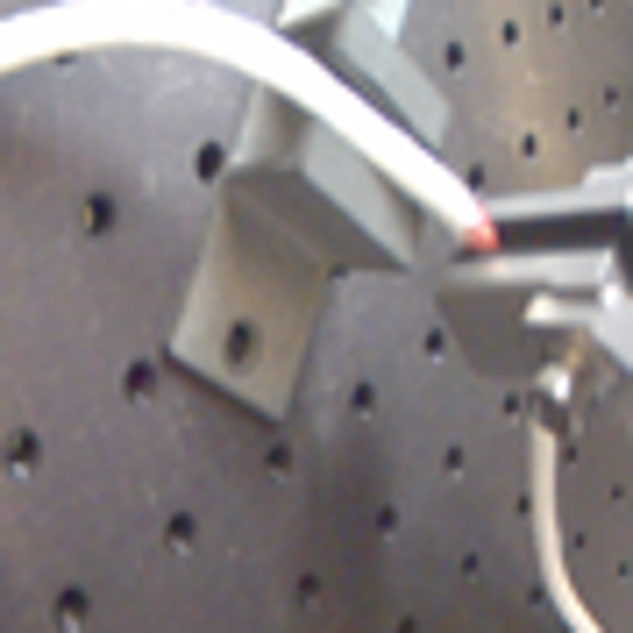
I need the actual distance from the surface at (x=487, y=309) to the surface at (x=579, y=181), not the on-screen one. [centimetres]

11.5 cm.

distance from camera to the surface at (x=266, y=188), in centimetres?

13.7 cm.

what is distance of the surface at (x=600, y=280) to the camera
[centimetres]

10.3 cm.

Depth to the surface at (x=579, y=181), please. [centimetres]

22.2 cm.

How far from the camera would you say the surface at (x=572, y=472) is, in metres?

0.227 m.

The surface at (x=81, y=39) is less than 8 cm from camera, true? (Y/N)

N.

